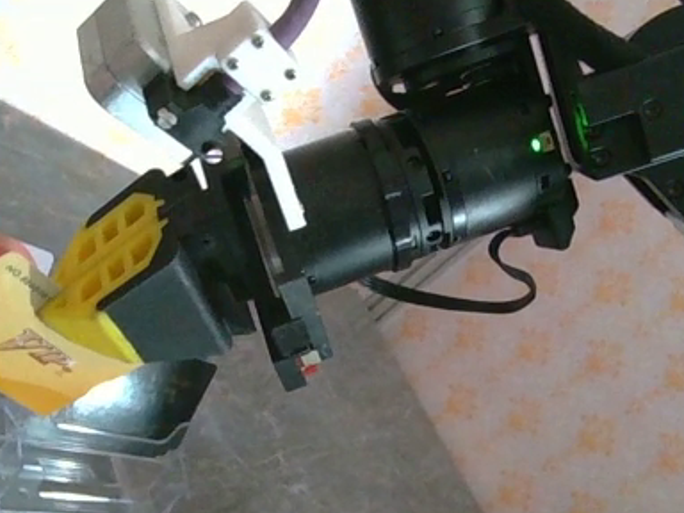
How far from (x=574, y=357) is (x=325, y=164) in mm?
701

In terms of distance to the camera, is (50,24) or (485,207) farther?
(50,24)

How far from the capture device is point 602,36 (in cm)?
23.9

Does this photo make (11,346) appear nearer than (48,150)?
Yes

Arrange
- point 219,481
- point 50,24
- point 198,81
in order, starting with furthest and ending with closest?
point 50,24 → point 219,481 → point 198,81

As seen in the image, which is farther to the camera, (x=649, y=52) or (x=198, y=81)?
(x=649, y=52)

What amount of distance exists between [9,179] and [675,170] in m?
0.489

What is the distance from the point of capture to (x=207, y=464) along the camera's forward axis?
0.489 m

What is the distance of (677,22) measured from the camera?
234 millimetres

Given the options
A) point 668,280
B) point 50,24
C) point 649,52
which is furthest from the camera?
point 668,280

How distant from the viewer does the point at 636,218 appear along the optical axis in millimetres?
885

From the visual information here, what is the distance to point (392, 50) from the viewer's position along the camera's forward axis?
0.844ft

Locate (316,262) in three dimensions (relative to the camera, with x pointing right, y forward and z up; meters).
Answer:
(-0.009, 0.253, -0.003)

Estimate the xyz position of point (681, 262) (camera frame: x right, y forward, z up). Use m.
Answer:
(0.405, 0.831, -0.008)

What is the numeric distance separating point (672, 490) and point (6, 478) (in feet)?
2.236

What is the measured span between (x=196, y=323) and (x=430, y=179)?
0.328 ft

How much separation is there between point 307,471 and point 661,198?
0.417 metres

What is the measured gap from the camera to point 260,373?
0.642m

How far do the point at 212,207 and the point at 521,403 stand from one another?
2.406 ft

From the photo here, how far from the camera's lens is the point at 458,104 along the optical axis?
266mm

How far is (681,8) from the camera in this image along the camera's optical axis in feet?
0.770

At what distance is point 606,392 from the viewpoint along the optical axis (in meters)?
0.829

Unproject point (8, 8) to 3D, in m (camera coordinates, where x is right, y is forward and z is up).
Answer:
(-0.273, 0.590, 0.202)
